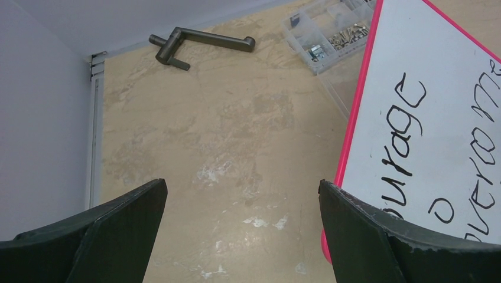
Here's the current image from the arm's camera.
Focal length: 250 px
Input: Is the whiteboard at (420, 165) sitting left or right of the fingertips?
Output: right
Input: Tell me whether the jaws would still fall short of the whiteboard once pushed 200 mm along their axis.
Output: no
